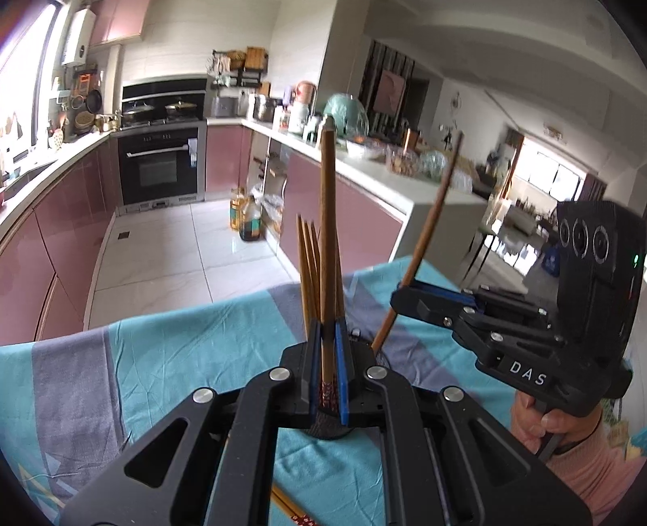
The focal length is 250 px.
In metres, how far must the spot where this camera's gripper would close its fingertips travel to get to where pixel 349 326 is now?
0.242

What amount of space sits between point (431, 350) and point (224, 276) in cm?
136.3

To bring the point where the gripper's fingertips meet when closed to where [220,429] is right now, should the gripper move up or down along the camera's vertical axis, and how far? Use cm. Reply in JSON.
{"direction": "down", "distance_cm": 2.0}

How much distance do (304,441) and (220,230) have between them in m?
1.872

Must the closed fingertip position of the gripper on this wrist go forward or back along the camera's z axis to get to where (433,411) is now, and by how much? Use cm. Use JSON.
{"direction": "back", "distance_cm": 6.7}

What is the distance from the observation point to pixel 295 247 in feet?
4.699

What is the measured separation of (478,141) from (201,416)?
236.73 inches

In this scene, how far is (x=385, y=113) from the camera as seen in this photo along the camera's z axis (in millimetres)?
3243

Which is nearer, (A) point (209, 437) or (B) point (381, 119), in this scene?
(A) point (209, 437)

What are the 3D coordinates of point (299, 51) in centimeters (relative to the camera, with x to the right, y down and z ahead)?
(-22.0, -174.9, 152.0)

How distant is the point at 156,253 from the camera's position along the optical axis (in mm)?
1471

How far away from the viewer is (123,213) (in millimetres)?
1715

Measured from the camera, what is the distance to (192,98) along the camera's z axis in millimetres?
1778

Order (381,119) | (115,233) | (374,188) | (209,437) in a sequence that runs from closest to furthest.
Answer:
(209,437)
(374,188)
(115,233)
(381,119)

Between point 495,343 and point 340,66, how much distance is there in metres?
1.948

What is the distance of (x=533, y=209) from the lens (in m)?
3.401

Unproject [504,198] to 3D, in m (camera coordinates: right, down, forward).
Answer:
(4.322, -1.511, 4.716)

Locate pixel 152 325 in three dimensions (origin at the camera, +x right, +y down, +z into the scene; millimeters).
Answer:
(-237, 89, 273)

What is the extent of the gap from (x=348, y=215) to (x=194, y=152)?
1.737 metres

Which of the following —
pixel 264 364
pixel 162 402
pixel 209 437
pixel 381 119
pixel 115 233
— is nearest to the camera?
pixel 209 437

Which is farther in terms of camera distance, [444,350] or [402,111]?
[402,111]

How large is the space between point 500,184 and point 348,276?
6184mm

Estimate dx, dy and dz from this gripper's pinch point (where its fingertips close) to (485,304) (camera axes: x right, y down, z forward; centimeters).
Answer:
(11.5, -0.3, 2.1)

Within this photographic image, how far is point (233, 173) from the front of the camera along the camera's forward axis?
2188 millimetres

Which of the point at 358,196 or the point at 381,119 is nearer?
the point at 358,196

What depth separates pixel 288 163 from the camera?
1.433 meters

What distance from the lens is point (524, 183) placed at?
4181 mm
